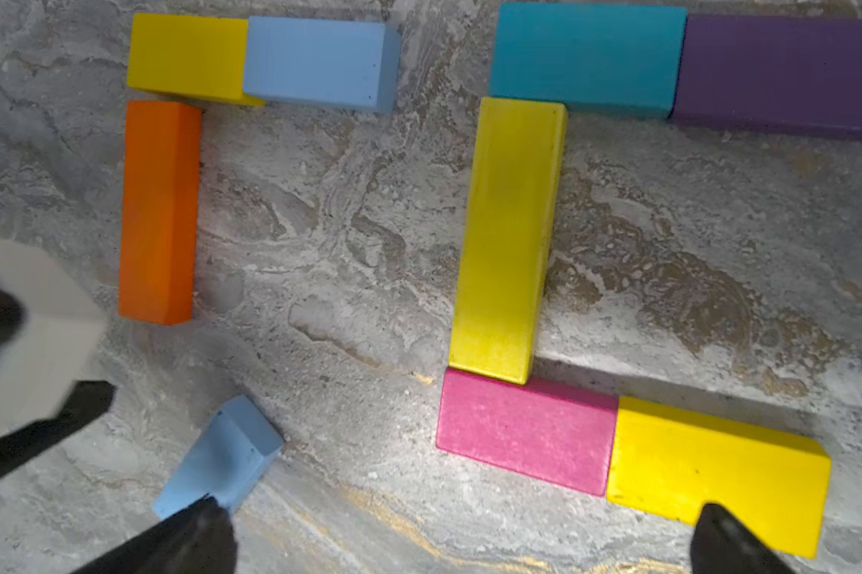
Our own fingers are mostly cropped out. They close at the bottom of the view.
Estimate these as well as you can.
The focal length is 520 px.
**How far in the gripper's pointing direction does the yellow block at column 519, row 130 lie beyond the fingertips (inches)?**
Around 4.4 inches forward.

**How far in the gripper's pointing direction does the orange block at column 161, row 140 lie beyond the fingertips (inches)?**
Around 6.0 inches forward.

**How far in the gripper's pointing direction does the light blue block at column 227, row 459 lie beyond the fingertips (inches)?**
Around 3.5 inches forward.

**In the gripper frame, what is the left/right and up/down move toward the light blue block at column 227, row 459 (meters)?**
Move the gripper 0.102 meters to the left and 0.081 meters down.

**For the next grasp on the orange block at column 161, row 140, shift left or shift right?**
Left!

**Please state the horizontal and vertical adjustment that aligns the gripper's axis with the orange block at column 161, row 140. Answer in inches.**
To center the orange block at column 161, row 140 on the tool axis, the gripper moves 5.3 inches to the left and 1.0 inches up.

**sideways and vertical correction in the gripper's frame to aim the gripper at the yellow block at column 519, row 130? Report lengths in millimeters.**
To line the gripper up with the yellow block at column 519, row 130 in its own frame, it should move 15 millimeters to the right and 42 millimeters up.

